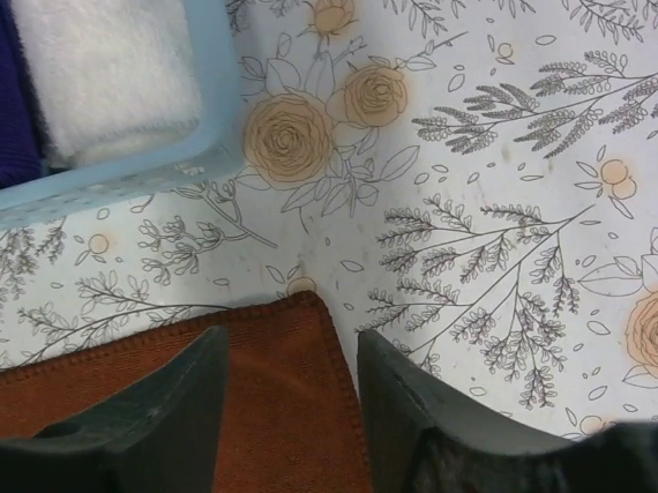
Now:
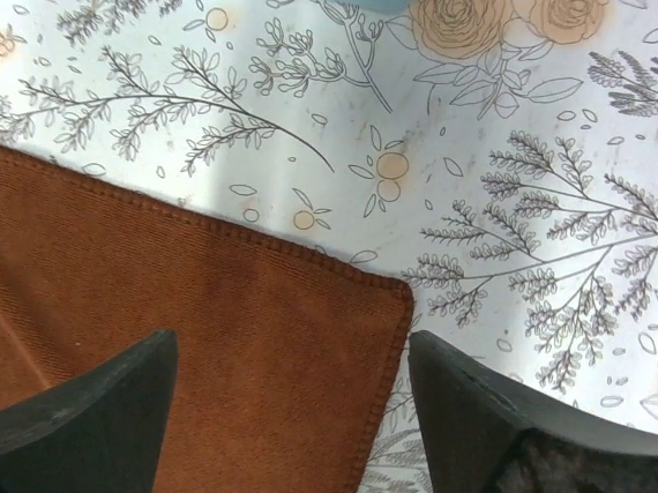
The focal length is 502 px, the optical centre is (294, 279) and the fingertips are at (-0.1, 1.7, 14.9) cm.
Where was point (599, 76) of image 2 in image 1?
[430, 135]
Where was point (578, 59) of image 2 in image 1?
[405, 130]
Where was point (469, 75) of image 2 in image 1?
[324, 186]
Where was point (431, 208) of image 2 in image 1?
[352, 308]
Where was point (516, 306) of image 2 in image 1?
[469, 353]
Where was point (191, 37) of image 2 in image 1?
[84, 268]
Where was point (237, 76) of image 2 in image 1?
[137, 281]
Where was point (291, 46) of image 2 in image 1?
[168, 235]
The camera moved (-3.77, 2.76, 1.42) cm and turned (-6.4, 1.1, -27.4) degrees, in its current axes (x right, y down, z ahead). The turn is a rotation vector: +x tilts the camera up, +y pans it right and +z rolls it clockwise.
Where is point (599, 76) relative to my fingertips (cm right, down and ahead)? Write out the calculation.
Same point in image 1: (430, 135)
Lens distortion: small
Corrected for the turn = (430, 135) rotated by (6.4, -1.1, 27.4) degrees = (490, 155)
Disparity in x = 490 - 599 = -109 px
Pixels from centre = 490 - 294 = 196 px
Depth = (focal length · move right - pixels from centre · move ahead) / disparity = (502 · (-3.77) - 196 · 1.42) / (-109) = (-1892.54 - 278.32) / (-109) = -2170.86 / (-109) = 19.9 cm
Right of the camera ≈ 12.3 cm
Down from the camera ≈ -8.2 cm
From the fingertips = (right, down, depth) - fingertips = (12.3, -8.2, 19.9) - (-0.1, 1.7, 14.9) = (12.4, -9.9, 5.0) cm
Would closing now pinch that exact spot? no
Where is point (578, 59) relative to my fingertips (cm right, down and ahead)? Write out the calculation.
Same point in image 1: (405, 130)
Lens distortion: small
Corrected for the turn = (405, 130) rotated by (6.4, -1.1, 27.4) degrees = (470, 139)
Disparity in x = 470 - 578 = -108 px
Pixels from centre = 470 - 294 = 176 px
Depth = (focal length · move right - pixels from centre · move ahead) / disparity = (502 · (-3.77) - 176 · 1.42) / (-108) = (-1892.54 - 249.92) / (-108) = -2142.46 / (-108) = 19.8 cm
Right of the camera ≈ 11.4 cm
Down from the camera ≈ -8.8 cm
From the fingertips = (right, down, depth) - fingertips = (11.4, -8.8, 19.8) - (-0.1, 1.7, 14.9) = (11.5, -10.5, 4.9) cm
Would closing now pinch that exact spot? no
